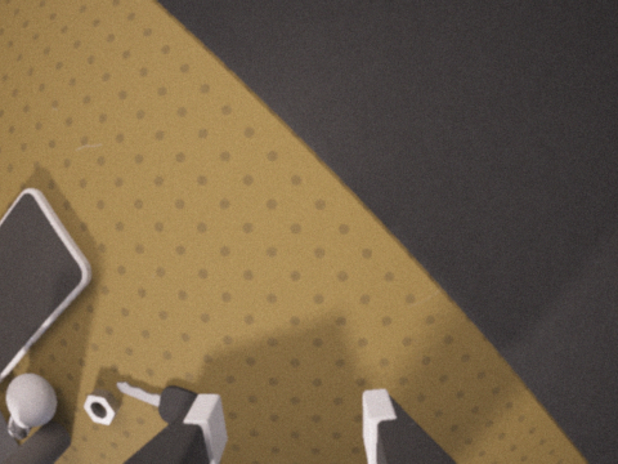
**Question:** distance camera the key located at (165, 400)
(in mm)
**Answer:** Approx. 203 mm

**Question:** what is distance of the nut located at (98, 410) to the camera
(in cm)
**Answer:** Approx. 20.4 cm

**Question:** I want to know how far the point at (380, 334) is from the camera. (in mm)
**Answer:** Approx. 202 mm

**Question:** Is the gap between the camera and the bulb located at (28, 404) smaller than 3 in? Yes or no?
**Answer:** No

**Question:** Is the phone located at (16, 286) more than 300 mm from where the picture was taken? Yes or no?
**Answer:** No

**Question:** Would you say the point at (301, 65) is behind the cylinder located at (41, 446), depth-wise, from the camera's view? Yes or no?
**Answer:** Yes

